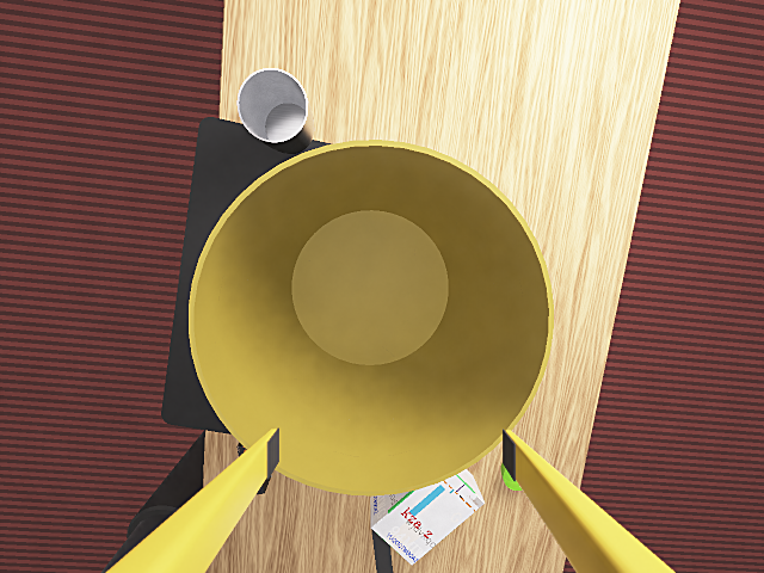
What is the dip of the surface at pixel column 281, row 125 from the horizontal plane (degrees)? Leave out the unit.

0

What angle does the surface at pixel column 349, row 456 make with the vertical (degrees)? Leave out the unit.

2

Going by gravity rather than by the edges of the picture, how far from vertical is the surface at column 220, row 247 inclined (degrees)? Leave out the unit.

1

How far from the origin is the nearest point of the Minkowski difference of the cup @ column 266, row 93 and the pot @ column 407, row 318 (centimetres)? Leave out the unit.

5.1

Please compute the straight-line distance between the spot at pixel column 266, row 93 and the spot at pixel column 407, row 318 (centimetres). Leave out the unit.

28.7

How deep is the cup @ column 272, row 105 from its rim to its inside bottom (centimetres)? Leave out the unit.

7.3

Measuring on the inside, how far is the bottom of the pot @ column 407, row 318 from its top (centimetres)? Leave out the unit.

18.2

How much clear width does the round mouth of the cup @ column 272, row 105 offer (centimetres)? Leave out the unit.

6.1

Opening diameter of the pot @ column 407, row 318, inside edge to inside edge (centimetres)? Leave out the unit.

25.1

